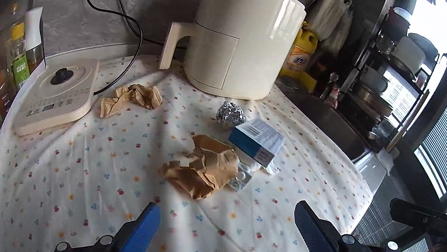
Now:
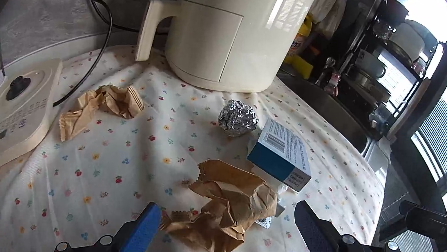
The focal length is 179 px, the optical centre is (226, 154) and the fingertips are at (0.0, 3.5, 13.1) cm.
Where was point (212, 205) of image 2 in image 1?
[196, 162]
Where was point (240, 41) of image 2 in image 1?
[238, 58]
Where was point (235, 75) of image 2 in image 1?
[235, 84]
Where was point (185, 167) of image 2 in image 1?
[186, 143]
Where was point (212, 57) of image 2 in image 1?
[216, 69]
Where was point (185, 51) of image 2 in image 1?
[197, 63]
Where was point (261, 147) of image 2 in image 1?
[237, 131]
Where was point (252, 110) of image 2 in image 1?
[240, 109]
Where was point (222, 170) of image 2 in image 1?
[207, 143]
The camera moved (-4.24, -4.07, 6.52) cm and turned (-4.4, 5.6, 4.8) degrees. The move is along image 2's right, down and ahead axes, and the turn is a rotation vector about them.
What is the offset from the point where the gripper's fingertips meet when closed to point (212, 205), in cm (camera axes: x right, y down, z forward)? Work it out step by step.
In image 1: (196, 162)
Lens distortion: small
Without the rotation = (196, 162) rotated by (4.4, -5.6, -4.8) degrees = (178, 152)
Disparity in y = 152 − 205 = -53 px
Pixels from centre = 152 − 154 = -2 px
Depth = (focal length × move down − pixels from centre × move ahead) / disparity = (179 × (-4.07) − (-2) × 6.52) / (-53) = (-728.53 − (-13.04)) / (-53) = -715.49 / (-53) = 13.5 cm
Right of the camera ≈ -1.1 cm
Down from the camera ≈ 4.0 cm
Offset = (right, down, depth) − fingertips = (-1.1, 4.0, 13.5) − (0.0, 3.5, 13.1) = (-1.1, 0.5, 0.4) cm
Would the fingertips close on that exact spot? yes
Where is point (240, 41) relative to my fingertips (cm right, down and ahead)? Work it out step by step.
In image 1: (238, 58)
Lens distortion: too large to triangulate
Depth ≈ 21.0 cm
Right of the camera ≈ 1.9 cm
Down from the camera ≈ -15.5 cm
Offset = (right, down, depth) − fingertips = (1.9, -15.5, 21.0) − (0.0, 3.5, 13.1) = (1.9, -19.0, 7.9) cm
Would the fingertips close on that exact spot? no
